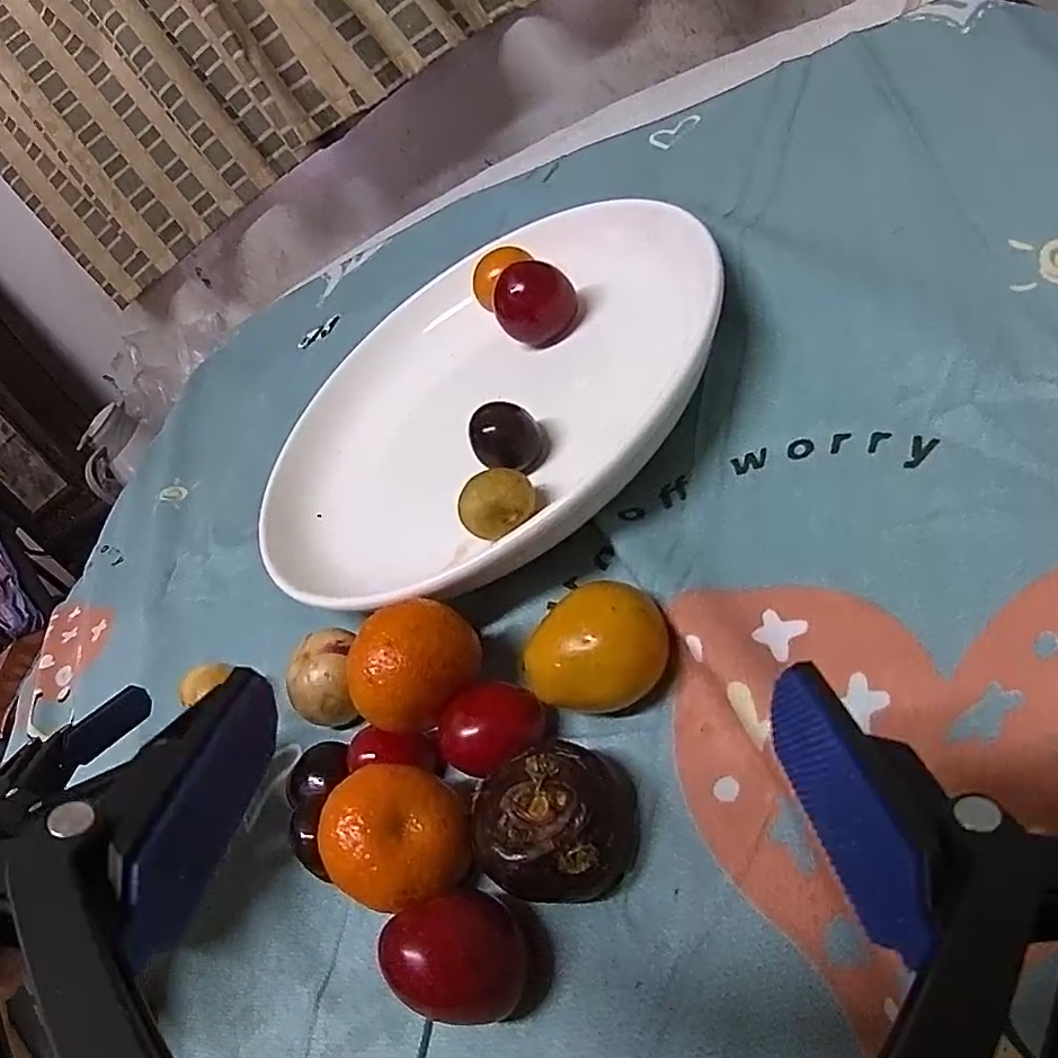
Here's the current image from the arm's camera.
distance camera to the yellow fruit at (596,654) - 18 centimeters
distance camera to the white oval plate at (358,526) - 34 centimeters
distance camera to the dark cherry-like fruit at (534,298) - 33 centimeters
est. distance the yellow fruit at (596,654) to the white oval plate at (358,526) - 18 centimeters
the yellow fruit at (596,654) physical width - 4 centimeters
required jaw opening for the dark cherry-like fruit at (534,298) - 4 centimeters
